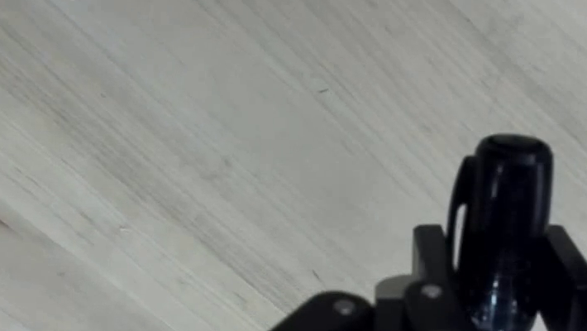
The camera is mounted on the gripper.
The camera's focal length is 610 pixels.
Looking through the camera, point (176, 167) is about 0.29 meters away.
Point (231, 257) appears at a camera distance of 0.30 meters.
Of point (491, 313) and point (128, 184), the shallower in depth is point (491, 313).
